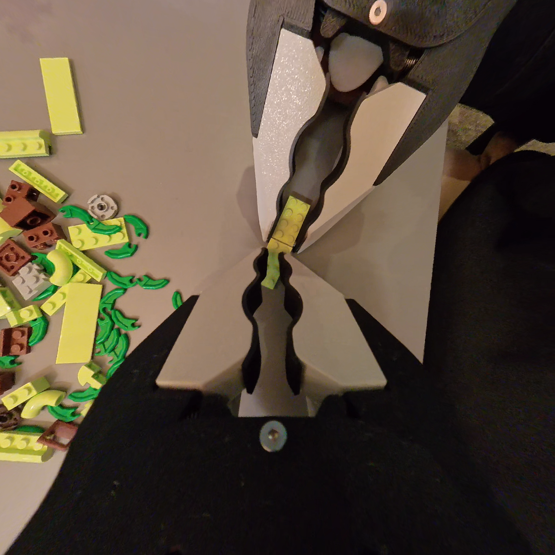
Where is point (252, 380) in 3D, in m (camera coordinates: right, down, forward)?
(-0.008, 0.034, 0.076)

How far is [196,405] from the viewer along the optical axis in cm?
6.1

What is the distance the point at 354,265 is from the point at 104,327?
174 millimetres

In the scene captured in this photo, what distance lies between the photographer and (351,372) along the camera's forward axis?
68mm

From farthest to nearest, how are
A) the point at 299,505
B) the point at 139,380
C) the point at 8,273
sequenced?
the point at 8,273
the point at 139,380
the point at 299,505

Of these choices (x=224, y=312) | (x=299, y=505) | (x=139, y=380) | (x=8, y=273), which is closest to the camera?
(x=299, y=505)

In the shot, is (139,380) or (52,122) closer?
(139,380)

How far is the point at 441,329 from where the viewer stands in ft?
0.578

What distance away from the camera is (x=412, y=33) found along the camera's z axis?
87 millimetres

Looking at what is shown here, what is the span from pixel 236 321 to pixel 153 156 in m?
0.140

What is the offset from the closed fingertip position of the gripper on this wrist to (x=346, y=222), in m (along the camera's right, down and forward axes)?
(0.052, -0.027, 0.024)

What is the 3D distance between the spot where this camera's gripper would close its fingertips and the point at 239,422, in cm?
11.1

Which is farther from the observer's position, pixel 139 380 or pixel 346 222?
pixel 346 222

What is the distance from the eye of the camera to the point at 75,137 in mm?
151

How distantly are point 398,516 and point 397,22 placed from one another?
0.475 feet

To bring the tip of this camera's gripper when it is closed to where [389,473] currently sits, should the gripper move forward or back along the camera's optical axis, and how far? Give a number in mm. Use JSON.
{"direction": "back", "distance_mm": 108}

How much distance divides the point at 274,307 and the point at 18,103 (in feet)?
0.683

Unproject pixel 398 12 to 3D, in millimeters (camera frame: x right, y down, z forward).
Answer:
(44, -96, 85)

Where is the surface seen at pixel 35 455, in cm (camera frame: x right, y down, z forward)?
(-13.7, 10.1, 13.2)

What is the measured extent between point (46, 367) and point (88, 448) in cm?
13.7

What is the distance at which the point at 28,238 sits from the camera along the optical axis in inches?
5.37

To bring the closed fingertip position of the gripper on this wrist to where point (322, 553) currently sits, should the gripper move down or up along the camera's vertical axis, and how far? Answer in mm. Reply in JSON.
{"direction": "down", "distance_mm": 58}

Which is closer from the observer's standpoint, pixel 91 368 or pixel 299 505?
pixel 299 505

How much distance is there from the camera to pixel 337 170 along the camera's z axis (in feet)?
0.418

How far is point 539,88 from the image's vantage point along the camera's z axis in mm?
178

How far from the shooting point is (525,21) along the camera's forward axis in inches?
5.87

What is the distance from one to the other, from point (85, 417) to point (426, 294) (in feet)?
0.688
